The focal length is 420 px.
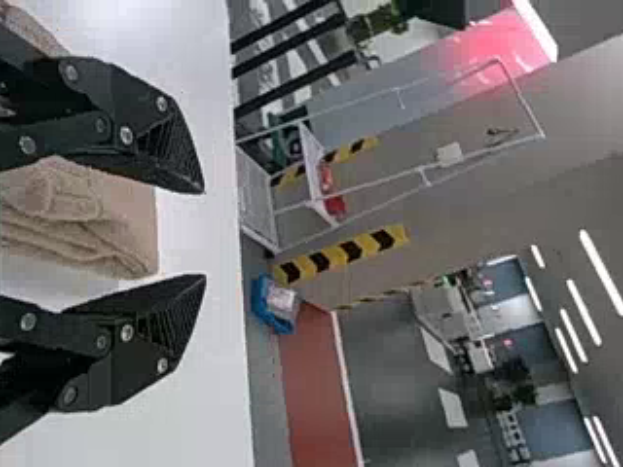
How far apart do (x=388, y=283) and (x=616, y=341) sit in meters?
5.466

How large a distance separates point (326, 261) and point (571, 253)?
605.3 cm

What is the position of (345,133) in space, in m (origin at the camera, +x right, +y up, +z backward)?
(0.215, 0.622, -2.611)

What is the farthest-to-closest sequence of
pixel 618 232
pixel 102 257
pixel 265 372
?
pixel 618 232
pixel 265 372
pixel 102 257

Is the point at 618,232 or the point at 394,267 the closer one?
the point at 394,267

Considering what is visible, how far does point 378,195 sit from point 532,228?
933mm

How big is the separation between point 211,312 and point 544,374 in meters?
13.707

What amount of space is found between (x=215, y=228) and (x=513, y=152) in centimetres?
193.4

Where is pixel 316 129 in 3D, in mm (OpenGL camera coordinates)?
(36, 668, -2714)

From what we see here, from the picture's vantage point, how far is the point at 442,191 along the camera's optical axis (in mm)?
2160

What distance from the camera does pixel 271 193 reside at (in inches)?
105.88

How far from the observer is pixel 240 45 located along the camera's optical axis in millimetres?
2166

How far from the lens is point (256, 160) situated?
8.971 feet

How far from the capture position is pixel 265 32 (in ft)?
7.023

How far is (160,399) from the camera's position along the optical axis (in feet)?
1.241

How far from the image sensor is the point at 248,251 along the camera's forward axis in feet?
7.556

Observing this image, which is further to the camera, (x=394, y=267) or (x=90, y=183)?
(x=394, y=267)

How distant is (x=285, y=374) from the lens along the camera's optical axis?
2301 mm

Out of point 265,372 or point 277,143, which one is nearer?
point 265,372

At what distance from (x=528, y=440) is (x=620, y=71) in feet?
41.130

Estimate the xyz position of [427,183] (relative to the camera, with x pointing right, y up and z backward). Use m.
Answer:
(0.580, 0.249, -2.070)

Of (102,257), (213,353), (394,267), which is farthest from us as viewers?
(394,267)

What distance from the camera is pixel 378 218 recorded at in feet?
7.468
